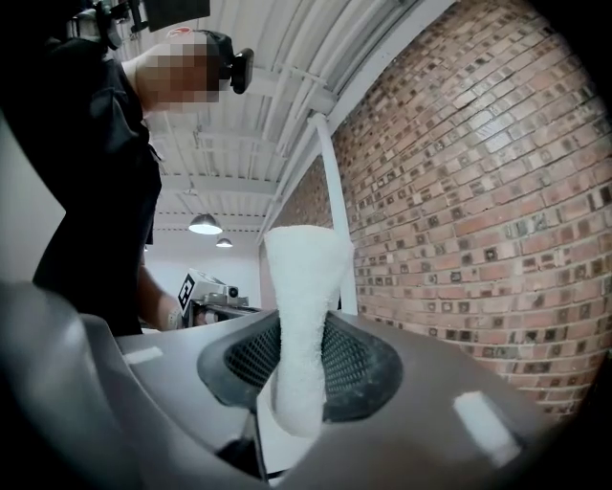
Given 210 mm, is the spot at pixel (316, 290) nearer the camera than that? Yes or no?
yes

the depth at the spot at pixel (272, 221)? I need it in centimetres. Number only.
314.3

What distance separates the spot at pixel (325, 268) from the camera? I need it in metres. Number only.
0.097

